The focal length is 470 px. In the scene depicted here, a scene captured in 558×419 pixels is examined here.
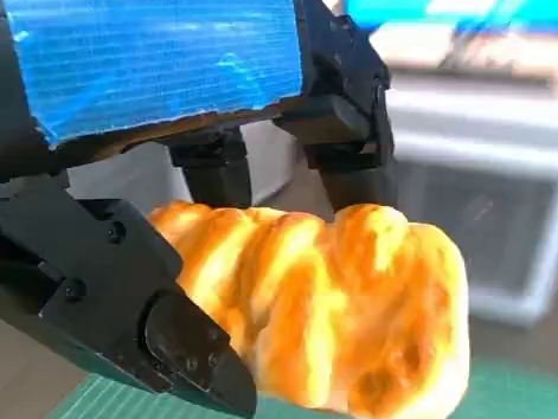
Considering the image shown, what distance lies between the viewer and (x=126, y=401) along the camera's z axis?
32.1 cm

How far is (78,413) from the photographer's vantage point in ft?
1.027

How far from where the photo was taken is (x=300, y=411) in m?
0.315

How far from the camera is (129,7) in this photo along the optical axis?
0.203 feet

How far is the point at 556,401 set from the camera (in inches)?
12.66

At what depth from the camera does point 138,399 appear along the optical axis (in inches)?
12.71

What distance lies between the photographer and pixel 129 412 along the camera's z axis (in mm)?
314

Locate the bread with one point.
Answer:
(327, 314)
